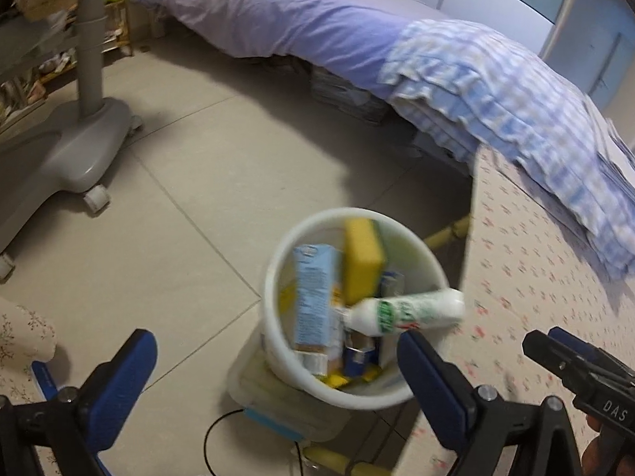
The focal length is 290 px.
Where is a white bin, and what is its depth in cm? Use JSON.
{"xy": [288, 370], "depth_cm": 20.1}
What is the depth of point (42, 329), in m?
0.323
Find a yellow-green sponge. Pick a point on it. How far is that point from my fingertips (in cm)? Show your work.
Where the fingertips would meet: pixel (276, 327), depth ≈ 13.1 cm
Yellow-green sponge: pixel (363, 262), depth ≈ 24.4 cm
Forward = object depth - fingertip depth = 24.4 - 13.1 = 11.3 cm
Right of the fingertips ≈ 7.6 cm
Down from the fingertips ≈ -2.6 cm
Total distance = √(forward² + right² + down²) = √(11.3² + 7.6² + (-2.6)²) = 13.9 cm
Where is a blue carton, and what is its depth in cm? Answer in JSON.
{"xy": [312, 299], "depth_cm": 25.2}
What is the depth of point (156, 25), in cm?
109.1
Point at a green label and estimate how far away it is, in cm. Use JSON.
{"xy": [405, 316], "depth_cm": 23.1}
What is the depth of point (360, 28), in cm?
49.9
